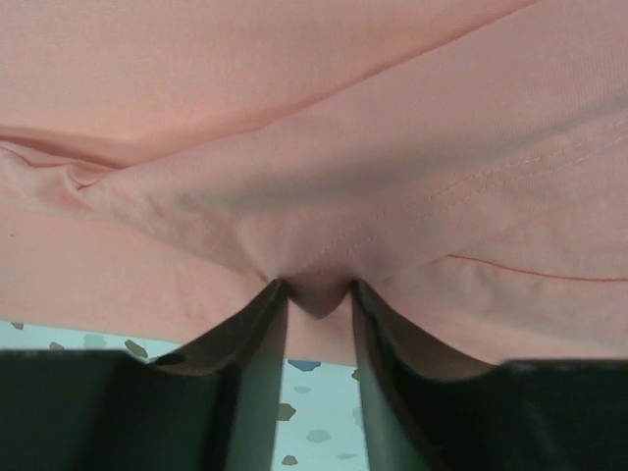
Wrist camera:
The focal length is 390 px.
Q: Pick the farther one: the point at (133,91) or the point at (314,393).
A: the point at (314,393)
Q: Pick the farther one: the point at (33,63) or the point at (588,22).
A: the point at (33,63)
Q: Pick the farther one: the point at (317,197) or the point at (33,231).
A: the point at (33,231)
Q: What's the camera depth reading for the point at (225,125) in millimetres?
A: 137 millimetres
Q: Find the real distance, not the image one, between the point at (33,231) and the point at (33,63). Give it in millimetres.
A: 75 millimetres
